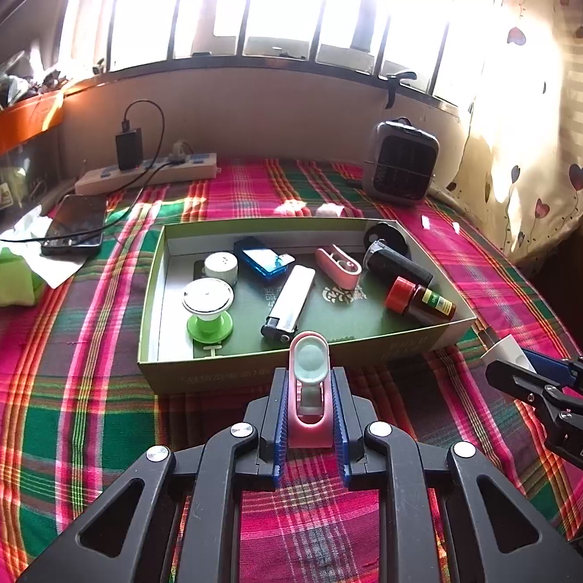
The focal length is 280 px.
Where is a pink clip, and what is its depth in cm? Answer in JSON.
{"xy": [340, 267], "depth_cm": 23.6}
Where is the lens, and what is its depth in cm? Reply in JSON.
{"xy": [310, 386], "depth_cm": 10.6}
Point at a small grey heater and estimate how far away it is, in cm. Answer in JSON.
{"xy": [399, 162], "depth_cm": 37.2}
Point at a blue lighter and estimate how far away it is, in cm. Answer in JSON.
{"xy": [263, 260], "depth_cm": 22.9}
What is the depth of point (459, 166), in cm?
52.2
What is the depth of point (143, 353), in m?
0.133
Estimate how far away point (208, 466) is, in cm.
6.1
